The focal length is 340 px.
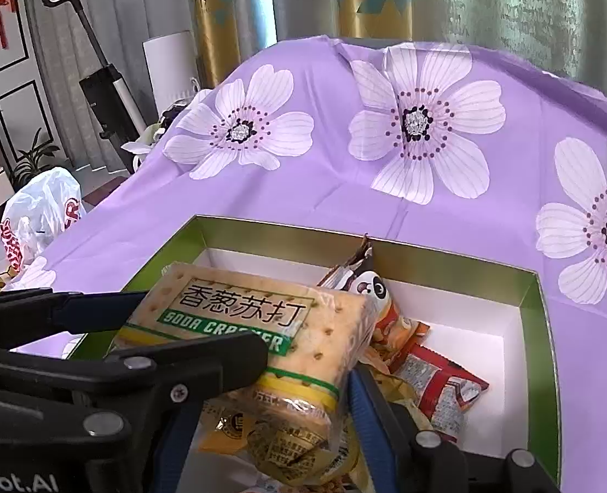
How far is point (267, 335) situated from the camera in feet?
0.393

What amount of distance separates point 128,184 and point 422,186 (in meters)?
0.428

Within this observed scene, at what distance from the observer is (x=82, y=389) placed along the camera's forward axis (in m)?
0.054

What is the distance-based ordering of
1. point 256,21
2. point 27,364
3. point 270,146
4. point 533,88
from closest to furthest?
point 27,364 → point 533,88 → point 270,146 → point 256,21

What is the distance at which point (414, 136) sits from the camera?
0.414 m

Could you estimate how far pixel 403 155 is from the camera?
1.394ft

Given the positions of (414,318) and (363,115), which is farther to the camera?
(363,115)

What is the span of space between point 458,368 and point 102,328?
0.215 m

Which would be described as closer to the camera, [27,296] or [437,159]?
[27,296]

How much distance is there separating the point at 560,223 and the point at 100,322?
1.468 ft

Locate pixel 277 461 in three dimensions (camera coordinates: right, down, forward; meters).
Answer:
(-0.009, 0.084, 0.112)

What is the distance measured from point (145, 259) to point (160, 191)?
0.154 metres

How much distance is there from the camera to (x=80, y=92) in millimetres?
1445

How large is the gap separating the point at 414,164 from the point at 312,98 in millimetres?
182

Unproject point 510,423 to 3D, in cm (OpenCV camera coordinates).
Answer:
(13.7, 10.7, 16.4)

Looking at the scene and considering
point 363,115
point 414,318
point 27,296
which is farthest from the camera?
point 363,115

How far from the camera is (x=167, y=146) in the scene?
48.3 cm

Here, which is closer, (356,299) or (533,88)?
(356,299)

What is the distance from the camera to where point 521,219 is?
34.7 cm

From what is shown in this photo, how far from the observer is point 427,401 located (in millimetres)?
176

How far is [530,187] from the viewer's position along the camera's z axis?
0.339 m

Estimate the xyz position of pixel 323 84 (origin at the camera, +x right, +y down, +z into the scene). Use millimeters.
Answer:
(33, -244, 464)

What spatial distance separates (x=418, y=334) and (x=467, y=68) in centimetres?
34.8
